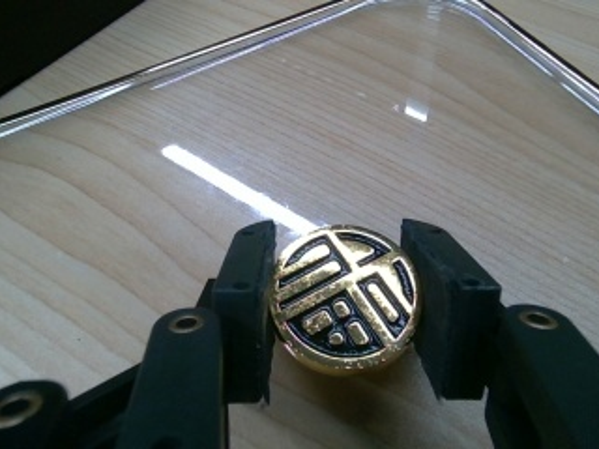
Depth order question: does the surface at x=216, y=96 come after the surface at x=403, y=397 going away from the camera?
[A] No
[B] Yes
[B]
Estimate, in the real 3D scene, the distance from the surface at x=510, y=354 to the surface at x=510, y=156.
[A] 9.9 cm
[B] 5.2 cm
[A]
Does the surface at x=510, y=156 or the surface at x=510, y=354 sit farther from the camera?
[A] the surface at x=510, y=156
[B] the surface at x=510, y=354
[A]
